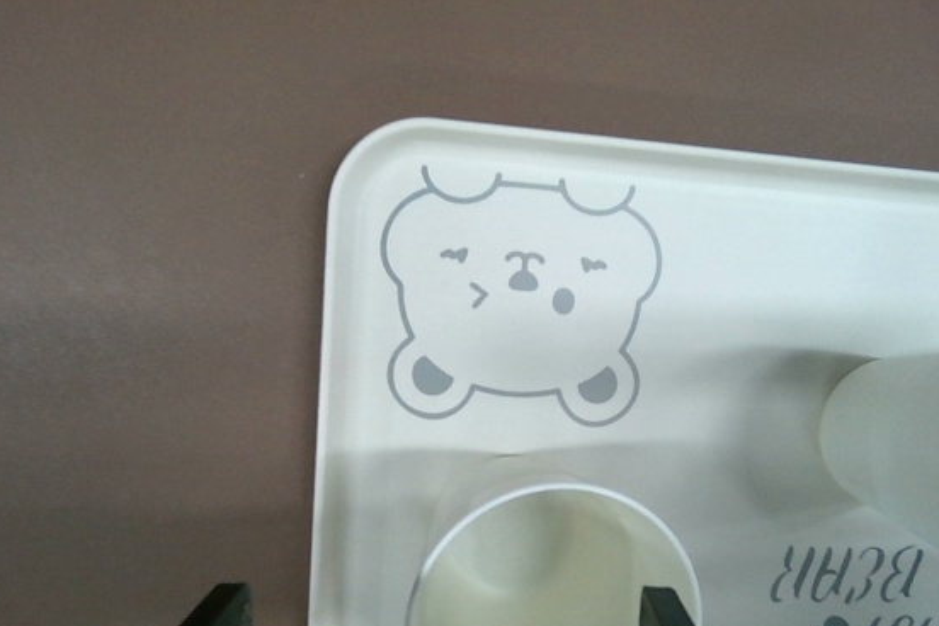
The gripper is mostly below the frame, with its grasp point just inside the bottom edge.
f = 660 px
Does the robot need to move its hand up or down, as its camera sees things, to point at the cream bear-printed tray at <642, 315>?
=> up
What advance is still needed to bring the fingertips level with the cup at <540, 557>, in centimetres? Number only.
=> 8.6
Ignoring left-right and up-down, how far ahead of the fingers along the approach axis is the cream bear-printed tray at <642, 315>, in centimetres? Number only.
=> 9.2
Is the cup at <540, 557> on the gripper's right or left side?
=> right
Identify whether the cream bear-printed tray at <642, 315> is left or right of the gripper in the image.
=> right
